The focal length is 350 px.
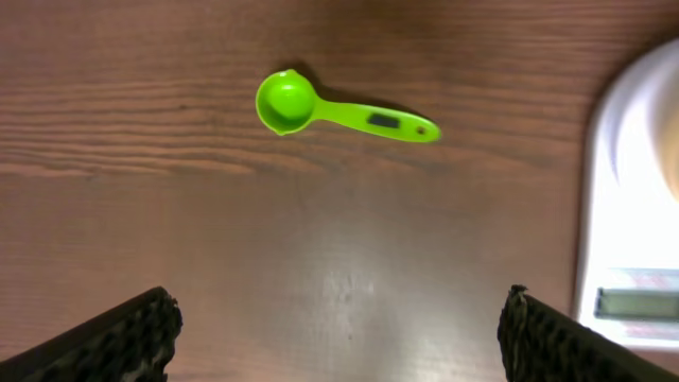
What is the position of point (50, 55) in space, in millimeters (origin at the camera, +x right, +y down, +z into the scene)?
(-266, -123, 310)

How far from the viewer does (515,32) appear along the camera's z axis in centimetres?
26.2

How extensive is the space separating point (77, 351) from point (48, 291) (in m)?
0.363

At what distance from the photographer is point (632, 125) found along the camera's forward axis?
0.222 meters

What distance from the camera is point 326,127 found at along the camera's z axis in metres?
0.284

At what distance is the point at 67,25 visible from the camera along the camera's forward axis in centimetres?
30.6

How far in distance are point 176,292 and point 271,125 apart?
0.582 ft

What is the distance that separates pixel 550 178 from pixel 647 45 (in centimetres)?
11.8

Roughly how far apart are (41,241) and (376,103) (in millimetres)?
339

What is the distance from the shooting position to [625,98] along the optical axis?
22.8cm

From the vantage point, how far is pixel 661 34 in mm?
250

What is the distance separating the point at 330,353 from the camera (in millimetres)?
298

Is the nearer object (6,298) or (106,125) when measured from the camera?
(106,125)

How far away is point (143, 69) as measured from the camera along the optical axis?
30.0 cm

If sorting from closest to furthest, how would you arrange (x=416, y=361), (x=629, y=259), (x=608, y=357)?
(x=608, y=357) → (x=629, y=259) → (x=416, y=361)

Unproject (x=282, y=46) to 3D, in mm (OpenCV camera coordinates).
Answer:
(-49, -120, 284)

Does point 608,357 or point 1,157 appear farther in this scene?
point 1,157

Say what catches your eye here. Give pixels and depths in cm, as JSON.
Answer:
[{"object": "green scoop", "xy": [317, 109], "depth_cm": 26.3}]
